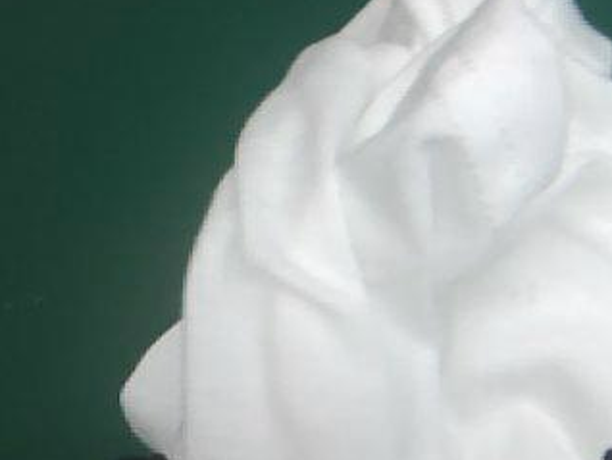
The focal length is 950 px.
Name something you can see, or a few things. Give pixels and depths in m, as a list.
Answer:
- T-shirt (520, 353): 0.217 m

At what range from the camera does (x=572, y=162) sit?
227 millimetres

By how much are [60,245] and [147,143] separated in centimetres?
4.5

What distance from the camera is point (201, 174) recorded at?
11.46 inches

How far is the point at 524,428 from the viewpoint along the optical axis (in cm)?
21.5

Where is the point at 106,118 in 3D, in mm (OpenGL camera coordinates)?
(-63, 35, -310)

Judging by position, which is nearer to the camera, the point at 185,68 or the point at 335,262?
the point at 335,262

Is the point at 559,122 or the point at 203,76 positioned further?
the point at 203,76

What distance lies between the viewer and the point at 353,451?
21.0 cm

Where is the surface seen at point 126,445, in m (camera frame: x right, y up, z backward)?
(-0.055, -0.066, -0.291)

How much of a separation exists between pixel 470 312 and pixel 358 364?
1.20 inches

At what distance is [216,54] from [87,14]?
0.053 m

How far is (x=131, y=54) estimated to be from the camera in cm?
30.8

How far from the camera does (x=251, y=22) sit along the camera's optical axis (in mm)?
289

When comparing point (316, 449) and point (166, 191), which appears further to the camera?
point (166, 191)

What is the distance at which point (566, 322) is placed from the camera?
216 millimetres

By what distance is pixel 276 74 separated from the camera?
0.283 m

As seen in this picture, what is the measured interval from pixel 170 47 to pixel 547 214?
0.137 meters
